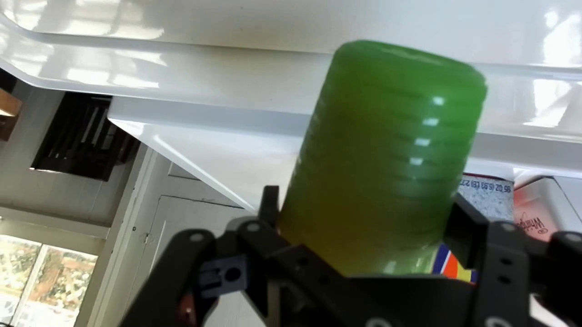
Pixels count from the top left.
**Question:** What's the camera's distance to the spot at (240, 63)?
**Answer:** 24.9 centimeters

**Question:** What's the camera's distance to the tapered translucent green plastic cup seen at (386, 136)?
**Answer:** 11.9 centimeters

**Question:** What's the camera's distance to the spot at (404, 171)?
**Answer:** 12.1 centimeters

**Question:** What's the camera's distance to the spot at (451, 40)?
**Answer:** 18.4 centimeters

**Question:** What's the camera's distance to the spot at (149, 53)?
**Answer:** 26.1 centimeters

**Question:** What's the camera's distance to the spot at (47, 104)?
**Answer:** 163.4 centimeters

